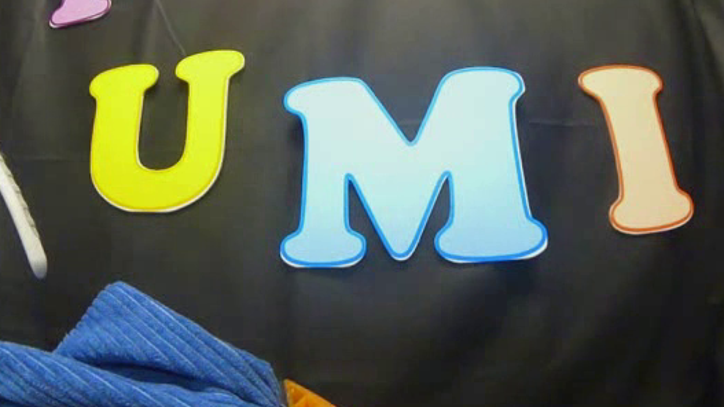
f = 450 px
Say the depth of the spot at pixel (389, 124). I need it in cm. 61.3 centimeters or so.
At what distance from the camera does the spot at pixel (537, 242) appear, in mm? Depth: 564 millimeters.
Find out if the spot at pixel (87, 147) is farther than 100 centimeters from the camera No
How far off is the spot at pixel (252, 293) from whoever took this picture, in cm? Approximately 60.2 centimeters.
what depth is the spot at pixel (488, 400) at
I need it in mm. I'd say 536 millimeters.
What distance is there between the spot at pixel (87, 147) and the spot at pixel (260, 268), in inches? Close to 17.4 inches.
